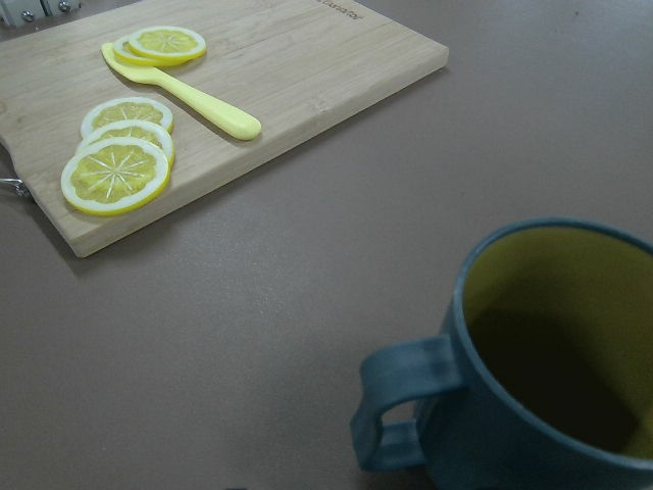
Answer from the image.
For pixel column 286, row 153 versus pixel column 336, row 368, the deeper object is pixel column 286, row 153.
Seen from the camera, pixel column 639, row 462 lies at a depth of 118 millimetres.
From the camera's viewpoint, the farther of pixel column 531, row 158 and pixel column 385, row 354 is pixel column 531, row 158.
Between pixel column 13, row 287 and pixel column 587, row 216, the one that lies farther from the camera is pixel column 587, row 216.
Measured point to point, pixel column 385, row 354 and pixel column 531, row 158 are 246 millimetres apart.
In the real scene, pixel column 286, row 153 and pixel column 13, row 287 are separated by 180 millimetres, point to point.
